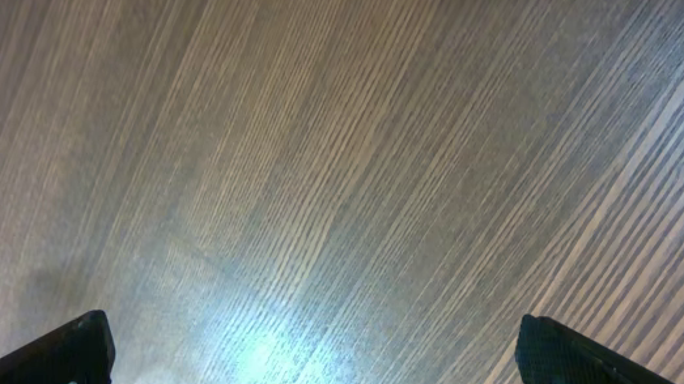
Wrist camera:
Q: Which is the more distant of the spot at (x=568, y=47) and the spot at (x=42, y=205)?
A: I'd go with the spot at (x=42, y=205).
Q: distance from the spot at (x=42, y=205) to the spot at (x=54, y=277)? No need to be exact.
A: 6 centimetres
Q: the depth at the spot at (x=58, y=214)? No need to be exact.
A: I'd estimate 31 centimetres.
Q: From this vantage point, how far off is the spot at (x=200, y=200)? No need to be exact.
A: That's 28 centimetres.
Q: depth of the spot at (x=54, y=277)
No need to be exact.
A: Depth: 32 centimetres.
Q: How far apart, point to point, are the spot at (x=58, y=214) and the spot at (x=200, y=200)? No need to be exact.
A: 13 centimetres or so.
